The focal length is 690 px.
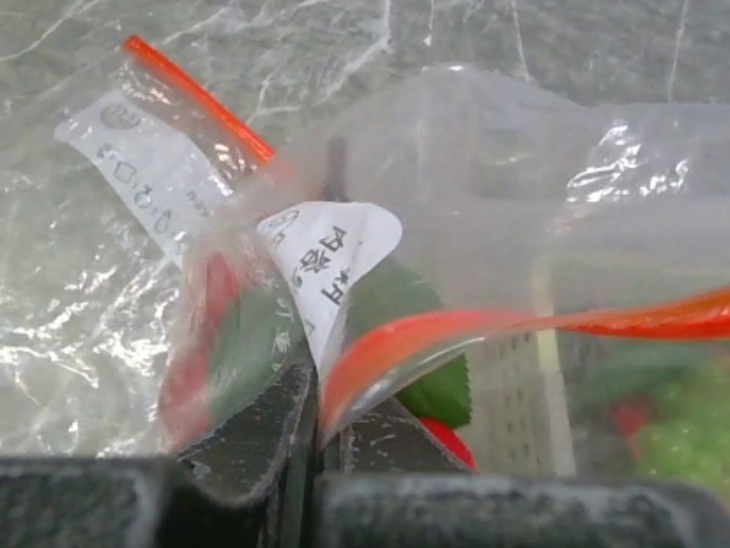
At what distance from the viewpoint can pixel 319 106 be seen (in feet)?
1.450

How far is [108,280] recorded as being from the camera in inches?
14.07

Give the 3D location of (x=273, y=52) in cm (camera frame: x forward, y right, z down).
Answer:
(44.6, -6.0, -14.4)

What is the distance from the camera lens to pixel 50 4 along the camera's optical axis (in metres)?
0.406

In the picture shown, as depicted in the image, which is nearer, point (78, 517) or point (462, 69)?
point (78, 517)

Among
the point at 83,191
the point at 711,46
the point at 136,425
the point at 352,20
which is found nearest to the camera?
the point at 136,425

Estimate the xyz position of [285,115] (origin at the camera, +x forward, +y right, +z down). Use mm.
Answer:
(433, -50, -99)

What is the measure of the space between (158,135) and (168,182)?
0.031m

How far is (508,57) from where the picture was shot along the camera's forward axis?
51.5 cm

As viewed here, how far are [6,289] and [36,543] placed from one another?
1.136 ft

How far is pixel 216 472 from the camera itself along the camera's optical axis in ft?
0.257

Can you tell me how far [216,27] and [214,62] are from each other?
1.09 inches

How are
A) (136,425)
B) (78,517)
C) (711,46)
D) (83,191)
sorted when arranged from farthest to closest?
(711,46) → (83,191) → (136,425) → (78,517)

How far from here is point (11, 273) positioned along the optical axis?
0.343m

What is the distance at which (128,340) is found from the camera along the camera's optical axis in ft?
1.149

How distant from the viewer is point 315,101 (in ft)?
1.455

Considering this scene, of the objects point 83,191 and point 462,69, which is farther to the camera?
point 462,69

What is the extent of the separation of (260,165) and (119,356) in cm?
13.8

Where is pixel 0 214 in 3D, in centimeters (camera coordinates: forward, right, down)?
(35.2, -18.7, -3.0)

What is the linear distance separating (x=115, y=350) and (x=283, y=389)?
26.3 cm

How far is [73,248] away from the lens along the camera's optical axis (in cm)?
35.7

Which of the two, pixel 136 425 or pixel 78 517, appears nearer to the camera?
pixel 78 517

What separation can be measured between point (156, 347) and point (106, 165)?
107mm
